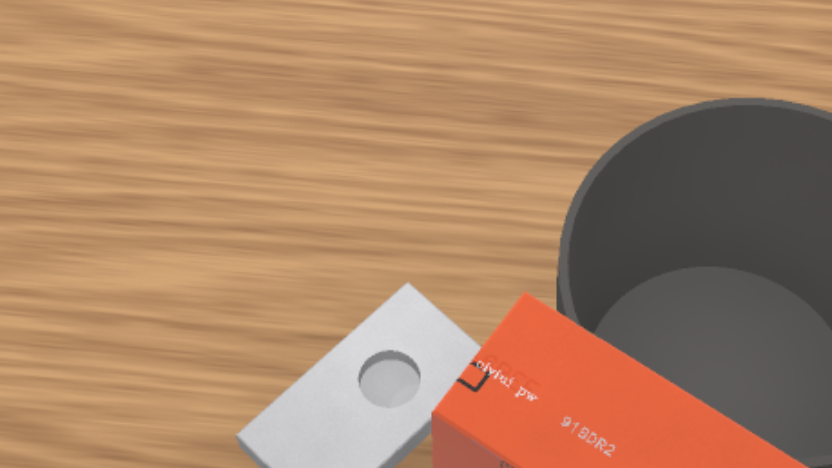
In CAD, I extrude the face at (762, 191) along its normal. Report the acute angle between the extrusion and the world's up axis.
82°
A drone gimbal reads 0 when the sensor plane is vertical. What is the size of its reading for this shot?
61°
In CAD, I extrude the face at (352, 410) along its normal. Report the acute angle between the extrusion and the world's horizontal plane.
90°
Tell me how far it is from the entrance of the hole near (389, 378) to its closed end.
0.7 cm
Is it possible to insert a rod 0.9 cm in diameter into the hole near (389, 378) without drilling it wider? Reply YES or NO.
YES
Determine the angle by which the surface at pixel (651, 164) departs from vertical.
4°
